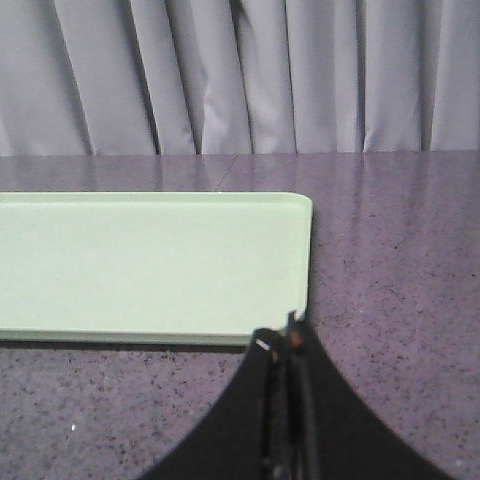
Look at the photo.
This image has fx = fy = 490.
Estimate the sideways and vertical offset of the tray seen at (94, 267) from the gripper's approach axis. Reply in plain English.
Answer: The alignment correction needed for the tray seen at (94, 267) in gripper coordinates is 5.8 inches to the left and 3.8 inches down.
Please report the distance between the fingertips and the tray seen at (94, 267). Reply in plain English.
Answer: From the end effector fingertips to the tray seen at (94, 267) it is 12.3 inches.
